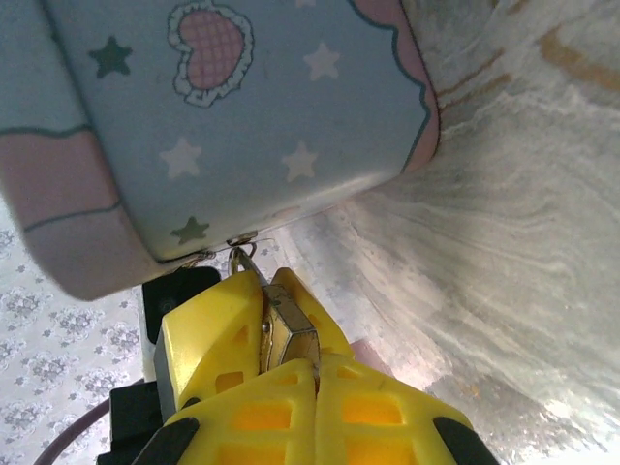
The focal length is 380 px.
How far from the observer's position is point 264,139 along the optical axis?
0.211ft

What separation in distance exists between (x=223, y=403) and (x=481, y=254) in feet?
0.190

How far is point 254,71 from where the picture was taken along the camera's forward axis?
0.205 feet

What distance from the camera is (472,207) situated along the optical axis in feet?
0.241

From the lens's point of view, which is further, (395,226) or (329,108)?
(395,226)

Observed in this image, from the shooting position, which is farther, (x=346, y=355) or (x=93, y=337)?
(x=93, y=337)

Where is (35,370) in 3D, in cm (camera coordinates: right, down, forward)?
(-46.4, 23.1, 63.0)

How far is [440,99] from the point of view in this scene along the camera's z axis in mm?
71

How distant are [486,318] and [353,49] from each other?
0.062m

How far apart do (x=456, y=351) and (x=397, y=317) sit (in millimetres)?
40

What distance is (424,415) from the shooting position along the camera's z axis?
0.064m

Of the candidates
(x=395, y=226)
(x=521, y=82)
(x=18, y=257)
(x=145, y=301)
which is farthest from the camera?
(x=18, y=257)

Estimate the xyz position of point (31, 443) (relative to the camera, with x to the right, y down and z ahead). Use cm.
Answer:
(-46.8, 35.2, 62.7)

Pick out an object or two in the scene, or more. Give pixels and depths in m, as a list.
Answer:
- padlock (285, 334): 0.101 m

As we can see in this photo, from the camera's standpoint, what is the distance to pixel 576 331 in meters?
0.059

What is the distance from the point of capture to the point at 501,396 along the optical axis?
89 millimetres

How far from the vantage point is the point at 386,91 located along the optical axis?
0.225 ft

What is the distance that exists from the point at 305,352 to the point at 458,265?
0.151ft
